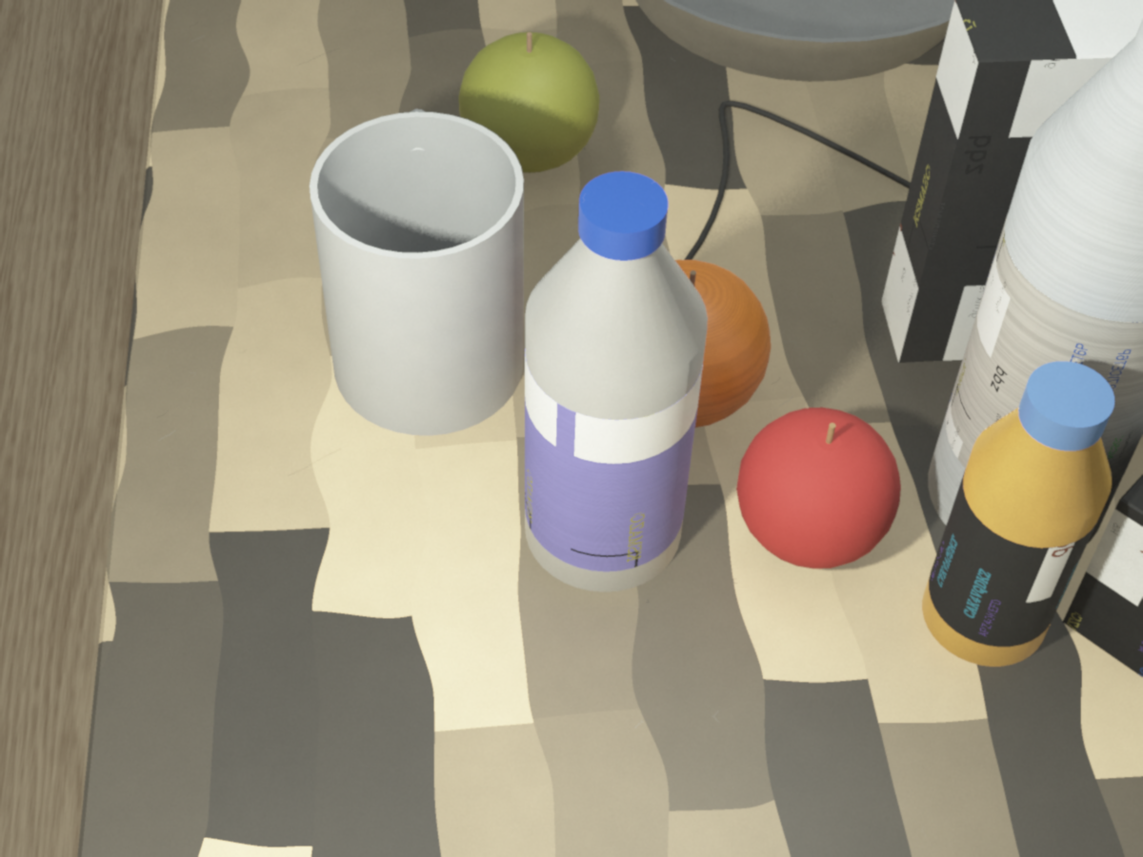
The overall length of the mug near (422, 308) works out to 14.0 cm.
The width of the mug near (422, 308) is 8.3 cm.
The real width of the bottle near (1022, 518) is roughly 5.0 cm.
